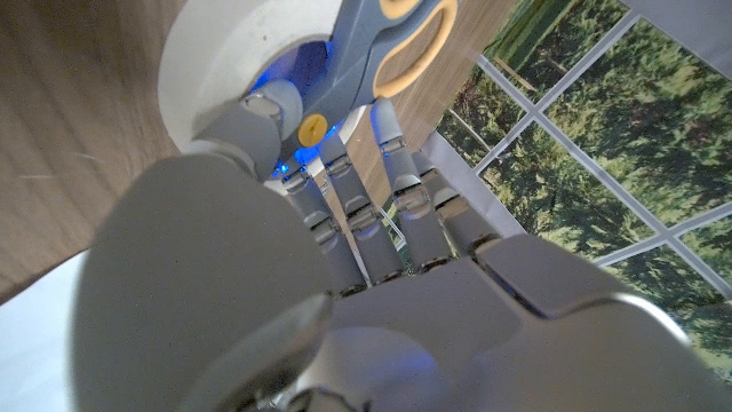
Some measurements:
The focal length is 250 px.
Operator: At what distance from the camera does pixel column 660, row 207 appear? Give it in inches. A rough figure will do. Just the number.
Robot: 12
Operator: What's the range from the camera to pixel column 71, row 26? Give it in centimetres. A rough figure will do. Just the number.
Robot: 7
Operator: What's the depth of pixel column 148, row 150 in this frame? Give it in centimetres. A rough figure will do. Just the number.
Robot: 11
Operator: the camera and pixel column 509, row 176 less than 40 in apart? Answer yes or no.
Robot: Yes
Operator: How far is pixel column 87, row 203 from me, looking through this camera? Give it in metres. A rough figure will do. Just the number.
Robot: 0.11
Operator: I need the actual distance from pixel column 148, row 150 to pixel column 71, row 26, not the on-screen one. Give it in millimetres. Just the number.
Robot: 48
